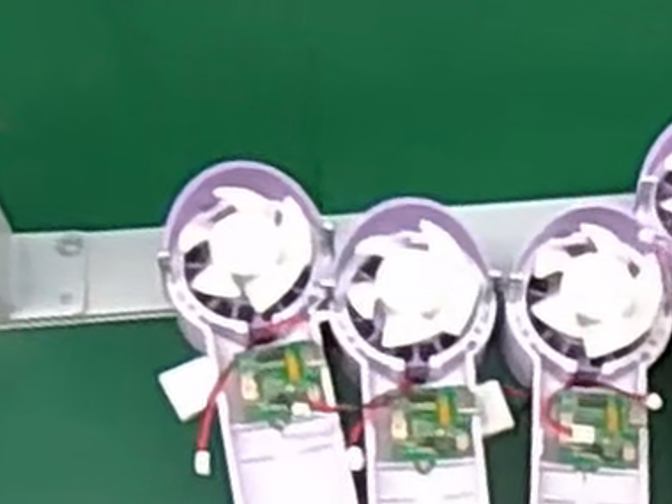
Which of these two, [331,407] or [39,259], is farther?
[39,259]

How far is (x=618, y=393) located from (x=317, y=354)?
0.11m

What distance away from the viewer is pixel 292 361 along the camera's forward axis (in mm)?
491

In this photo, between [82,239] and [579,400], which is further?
[82,239]

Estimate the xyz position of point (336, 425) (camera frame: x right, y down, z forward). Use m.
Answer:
(0.000, 0.064, 0.483)

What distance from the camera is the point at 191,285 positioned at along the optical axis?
0.50 m

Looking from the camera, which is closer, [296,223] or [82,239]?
[296,223]

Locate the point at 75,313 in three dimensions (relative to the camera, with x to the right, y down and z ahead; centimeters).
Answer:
(-10.5, 2.5, 53.7)

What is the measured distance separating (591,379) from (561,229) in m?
0.06

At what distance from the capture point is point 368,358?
0.49 m

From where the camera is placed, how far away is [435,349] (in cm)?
49.7

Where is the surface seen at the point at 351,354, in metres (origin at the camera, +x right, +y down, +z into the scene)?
(0.006, 0.039, 0.491)

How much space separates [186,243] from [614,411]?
17.2 centimetres

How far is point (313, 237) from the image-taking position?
1.650 feet

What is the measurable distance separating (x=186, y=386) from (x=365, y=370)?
73 millimetres

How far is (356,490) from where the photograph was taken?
0.47 meters

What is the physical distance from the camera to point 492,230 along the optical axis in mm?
506

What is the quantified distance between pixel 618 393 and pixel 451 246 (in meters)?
0.08

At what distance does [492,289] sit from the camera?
498mm

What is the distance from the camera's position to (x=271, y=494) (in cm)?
47.2

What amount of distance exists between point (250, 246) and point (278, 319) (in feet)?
0.10
